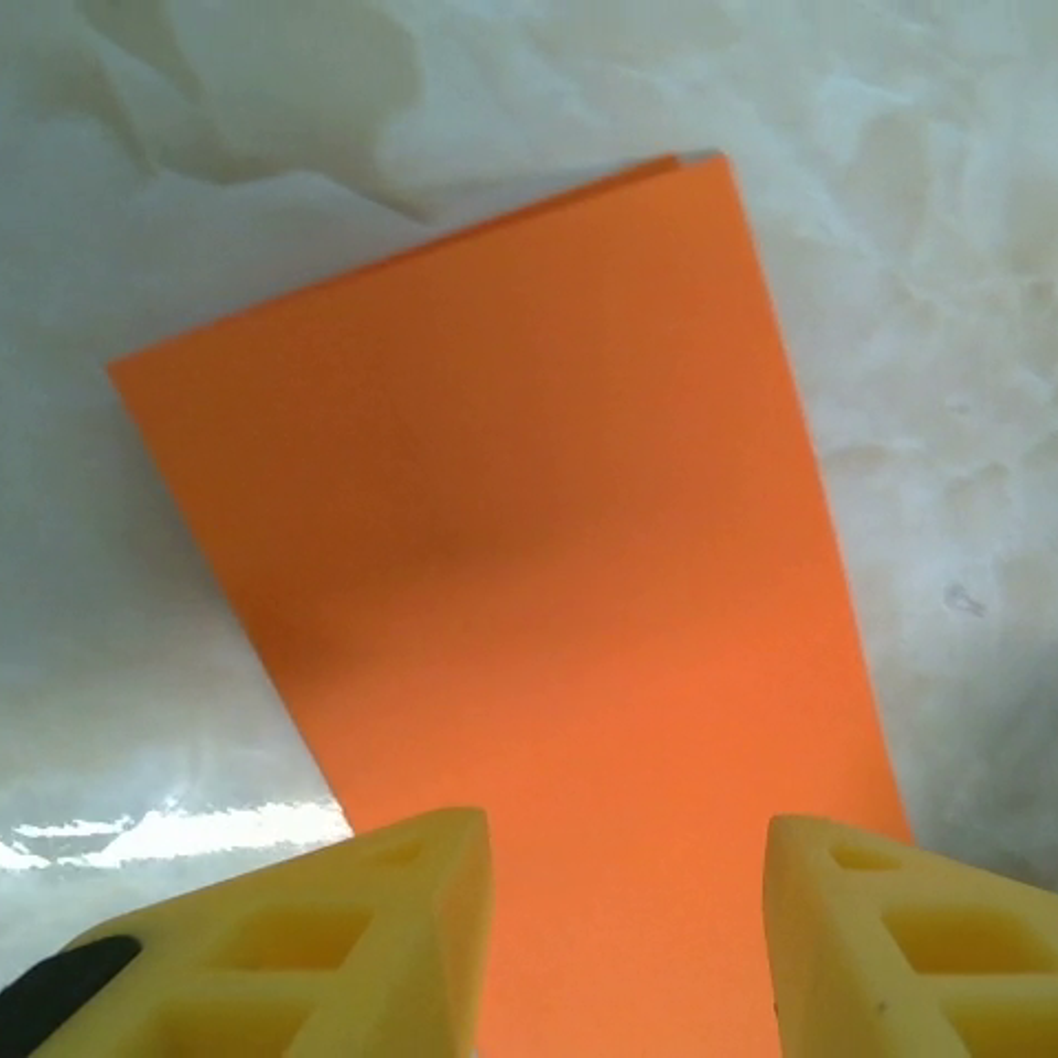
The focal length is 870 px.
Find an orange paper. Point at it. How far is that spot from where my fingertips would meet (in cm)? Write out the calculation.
Where the fingertips would meet: pixel (630, 853), depth: about 9.4 cm
Orange paper: pixel (492, 479), depth: about 12.6 cm
Ahead = object depth - fingertip depth = 12.6 - 9.4 = 3.2 cm
Right of the fingertips: about -2.0 cm
Down from the fingertips: about -4.3 cm
Total distance = sqrt(ahead^2 + right^2 + down^2) = sqrt(3.2^2 + (-2.0)^2 + (-4.3)^2) = 5.7 cm
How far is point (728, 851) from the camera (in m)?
0.17
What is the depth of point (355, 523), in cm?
11.9
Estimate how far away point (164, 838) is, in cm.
12.2
